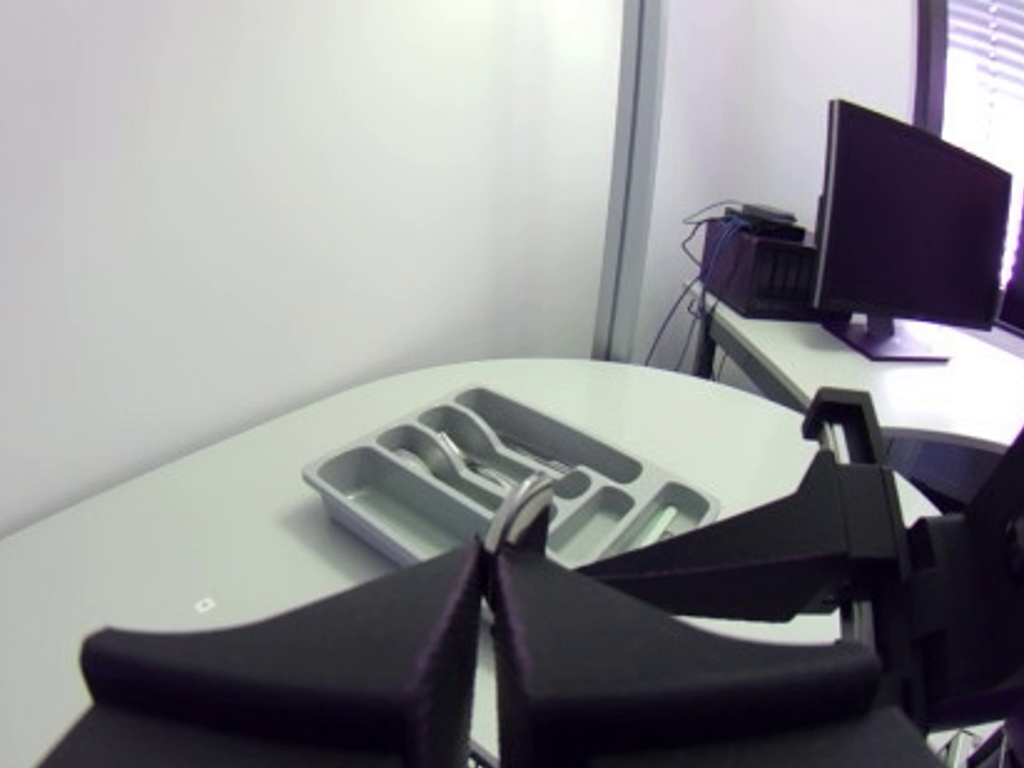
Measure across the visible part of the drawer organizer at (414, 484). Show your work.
Actual size ~ 39.3 cm
Edge pixels: (305, 473), (671, 478)
Size in the image = sqrt((671 - 305)**2 + (478 - 473)**2) = 366 px
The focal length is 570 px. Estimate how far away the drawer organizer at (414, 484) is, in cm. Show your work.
Depth = focal length * actual size / size in the image = 570 * 39.3 / 366 = 61.2 cm
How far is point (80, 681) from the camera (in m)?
0.351
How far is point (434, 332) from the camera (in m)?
0.978
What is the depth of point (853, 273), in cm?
100.3
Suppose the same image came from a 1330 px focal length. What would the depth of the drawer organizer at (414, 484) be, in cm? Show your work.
Depth = focal length * actual size / size in the image = 1330 * 39.3 / 366 = 142.8 cm
